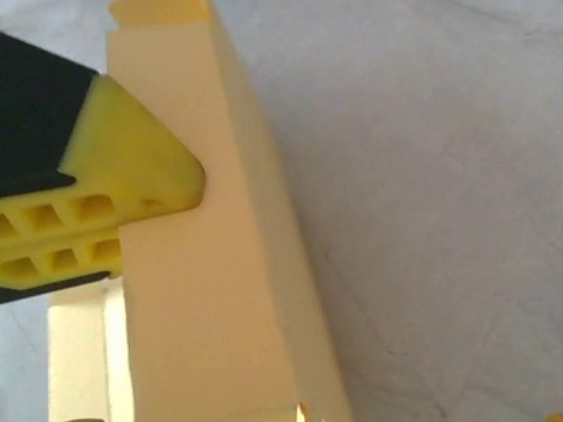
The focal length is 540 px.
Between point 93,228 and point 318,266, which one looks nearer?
point 93,228

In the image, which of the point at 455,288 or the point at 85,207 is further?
the point at 455,288

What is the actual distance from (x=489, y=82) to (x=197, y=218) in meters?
0.186

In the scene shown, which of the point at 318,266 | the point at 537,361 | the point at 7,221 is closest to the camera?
the point at 7,221

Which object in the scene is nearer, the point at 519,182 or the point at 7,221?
the point at 7,221

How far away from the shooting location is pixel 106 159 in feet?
0.443

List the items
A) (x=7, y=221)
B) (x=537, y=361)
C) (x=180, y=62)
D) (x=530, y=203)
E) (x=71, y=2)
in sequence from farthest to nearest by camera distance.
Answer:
(x=71, y=2) > (x=530, y=203) > (x=537, y=361) > (x=180, y=62) > (x=7, y=221)

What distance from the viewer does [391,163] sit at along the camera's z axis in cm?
27.8

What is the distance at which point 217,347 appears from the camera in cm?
13.0

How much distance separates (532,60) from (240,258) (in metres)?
0.199

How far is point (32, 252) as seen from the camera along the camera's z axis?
14.9 cm

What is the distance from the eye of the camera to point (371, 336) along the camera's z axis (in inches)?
9.93

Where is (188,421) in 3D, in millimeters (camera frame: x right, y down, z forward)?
(-21, 48, 121)

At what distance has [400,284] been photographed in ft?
0.835

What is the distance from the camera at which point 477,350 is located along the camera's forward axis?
0.749ft

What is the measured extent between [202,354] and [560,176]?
7.42 inches

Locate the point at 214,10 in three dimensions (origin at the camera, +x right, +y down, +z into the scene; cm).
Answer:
(-2.7, -8.2, 22.8)

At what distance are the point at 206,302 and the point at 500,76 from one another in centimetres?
20.4

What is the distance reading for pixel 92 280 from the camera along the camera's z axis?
0.542ft

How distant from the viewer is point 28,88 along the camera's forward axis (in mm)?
143

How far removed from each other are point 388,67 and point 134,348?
0.224 meters

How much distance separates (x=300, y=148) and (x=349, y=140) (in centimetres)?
3.0

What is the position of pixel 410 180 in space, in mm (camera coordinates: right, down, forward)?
(65, -15, 270)
